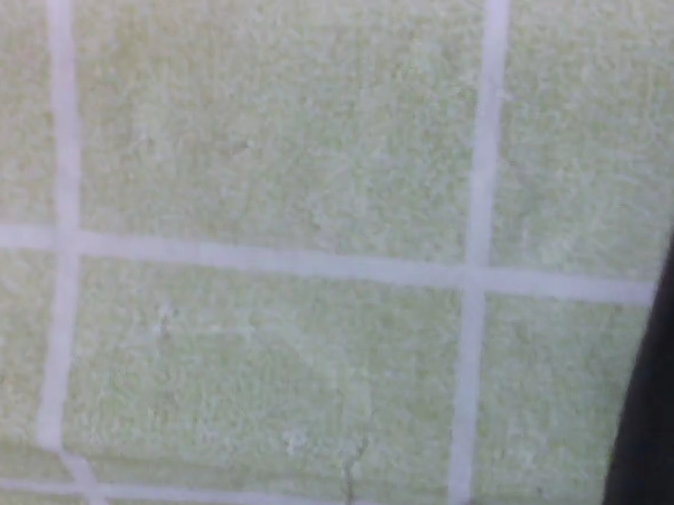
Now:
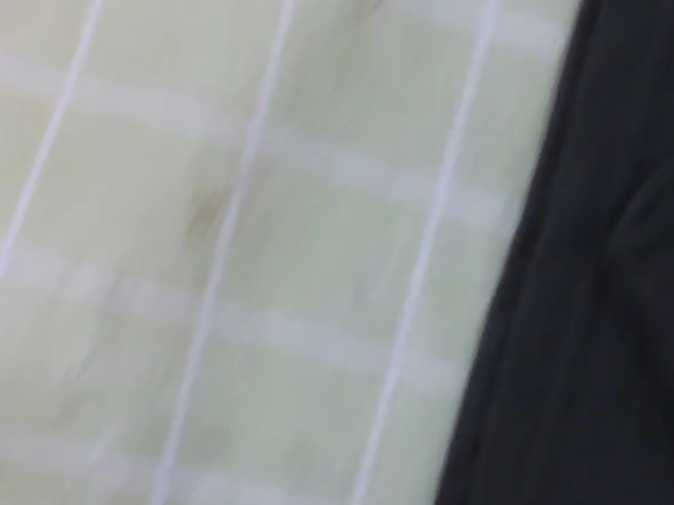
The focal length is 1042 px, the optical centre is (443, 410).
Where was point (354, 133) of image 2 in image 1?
out of view
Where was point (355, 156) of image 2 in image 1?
out of view
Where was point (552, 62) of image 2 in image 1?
out of view
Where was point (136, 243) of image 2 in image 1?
out of view
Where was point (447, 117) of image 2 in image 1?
out of view
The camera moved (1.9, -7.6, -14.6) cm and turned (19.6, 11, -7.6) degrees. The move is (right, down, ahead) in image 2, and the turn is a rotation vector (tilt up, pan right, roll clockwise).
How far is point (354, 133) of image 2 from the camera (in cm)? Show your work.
Match in image 1: out of view, so can't triangulate
Depth ≈ 24.6 cm
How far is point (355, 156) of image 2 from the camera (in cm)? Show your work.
Match in image 1: out of view, so can't triangulate
Depth ≈ 24.7 cm
